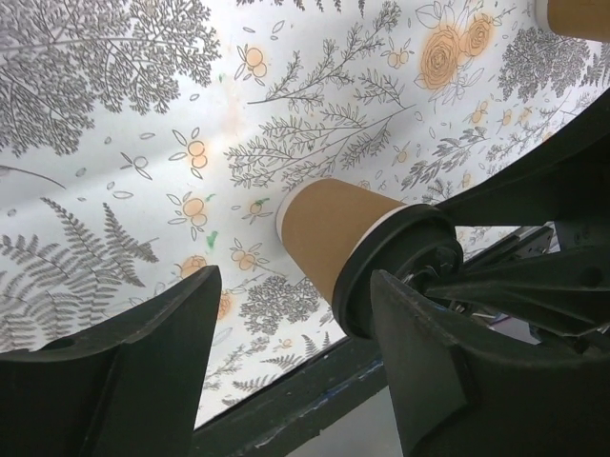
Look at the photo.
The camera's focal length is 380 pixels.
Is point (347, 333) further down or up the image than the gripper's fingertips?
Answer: Down.
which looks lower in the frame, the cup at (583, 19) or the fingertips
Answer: The fingertips.
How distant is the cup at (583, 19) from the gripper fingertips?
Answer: About 31.7 centimeters.
